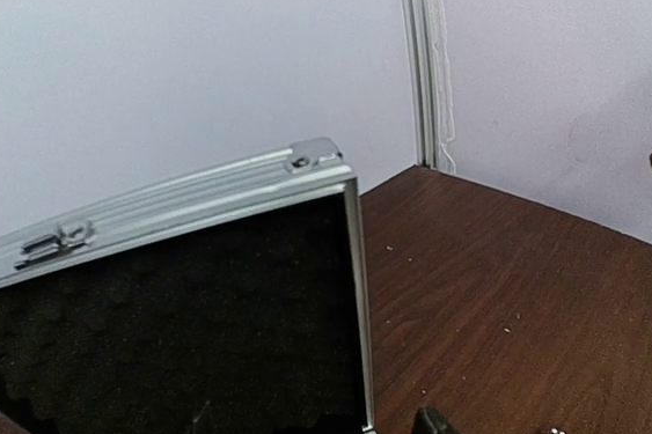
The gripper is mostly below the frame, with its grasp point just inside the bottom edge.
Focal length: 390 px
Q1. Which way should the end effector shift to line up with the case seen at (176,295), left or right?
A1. left

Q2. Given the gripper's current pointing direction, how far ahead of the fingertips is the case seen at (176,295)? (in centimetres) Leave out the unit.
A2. 6.8

